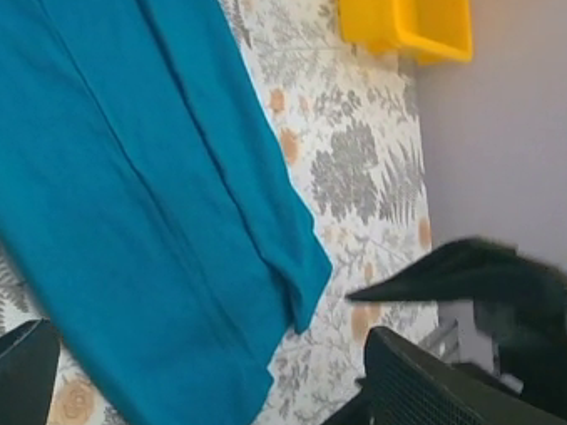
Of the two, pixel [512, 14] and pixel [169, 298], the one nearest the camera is pixel [169, 298].
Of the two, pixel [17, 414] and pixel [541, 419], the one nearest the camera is pixel [541, 419].
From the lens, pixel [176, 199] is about 0.423 metres away.
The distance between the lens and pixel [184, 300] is 0.421 metres.
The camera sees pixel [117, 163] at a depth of 0.379 metres.
